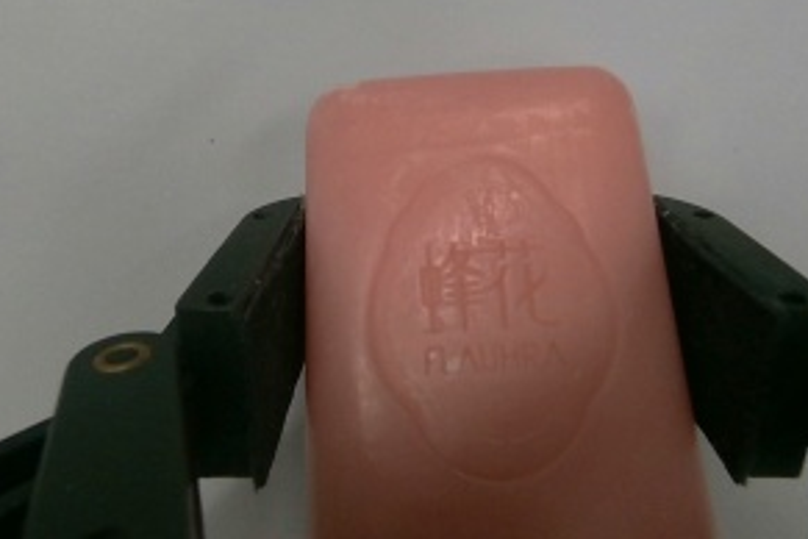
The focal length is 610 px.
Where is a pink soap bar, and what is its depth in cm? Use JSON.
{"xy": [503, 418], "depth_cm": 7.4}
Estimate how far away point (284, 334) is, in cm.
7.9
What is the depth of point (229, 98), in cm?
12.5
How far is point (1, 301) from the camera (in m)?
0.114
